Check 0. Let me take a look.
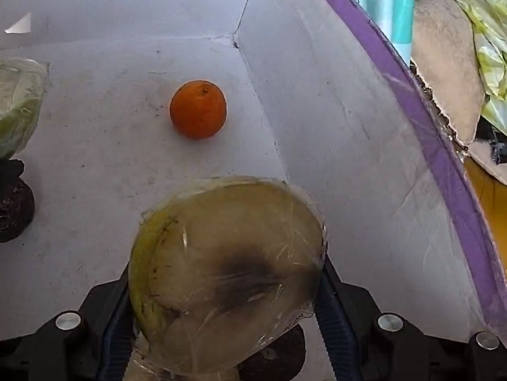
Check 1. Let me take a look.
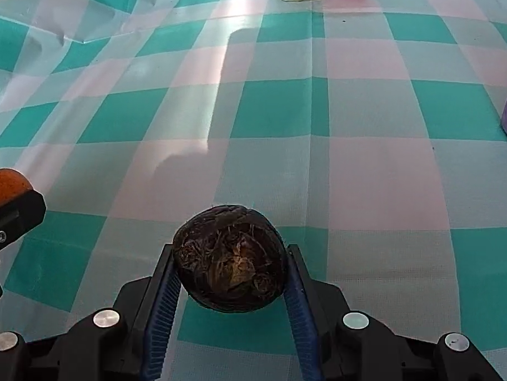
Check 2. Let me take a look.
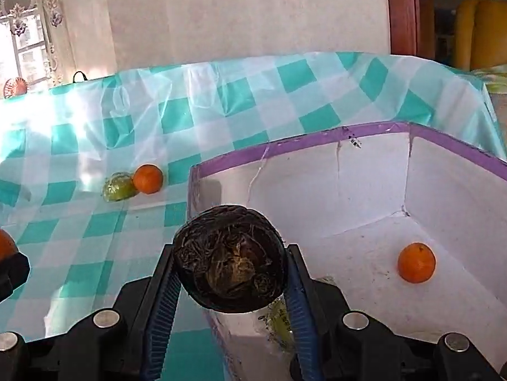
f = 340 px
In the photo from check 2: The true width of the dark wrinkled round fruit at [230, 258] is 0.04 m.
